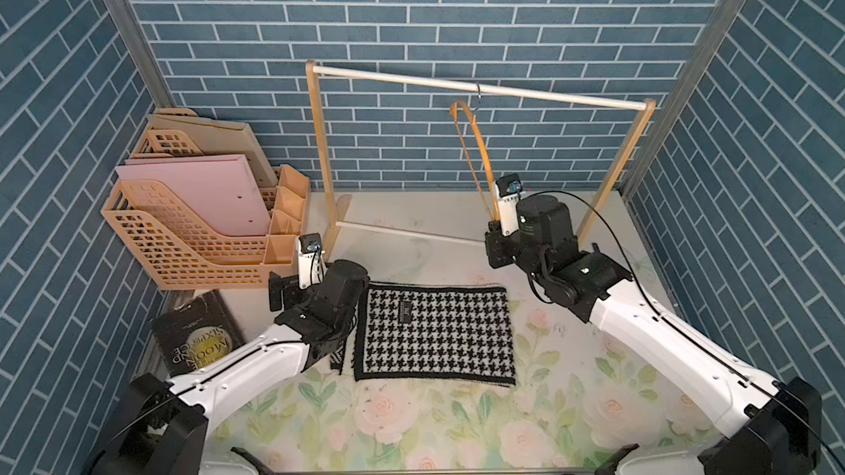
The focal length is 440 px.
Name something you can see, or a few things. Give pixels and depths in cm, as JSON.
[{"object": "beige file folder", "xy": [216, 137], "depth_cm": 96.6}, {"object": "pink file folder", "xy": [219, 195], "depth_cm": 92.9}]
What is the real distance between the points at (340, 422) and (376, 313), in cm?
23.1
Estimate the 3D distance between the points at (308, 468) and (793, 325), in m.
0.877
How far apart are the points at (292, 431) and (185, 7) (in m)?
0.861
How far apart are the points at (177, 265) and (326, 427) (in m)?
0.472
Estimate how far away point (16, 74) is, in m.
0.643
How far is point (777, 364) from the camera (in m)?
0.779
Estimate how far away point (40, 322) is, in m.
0.688
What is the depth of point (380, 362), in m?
0.897
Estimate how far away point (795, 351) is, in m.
0.743
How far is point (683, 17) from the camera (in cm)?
90.6
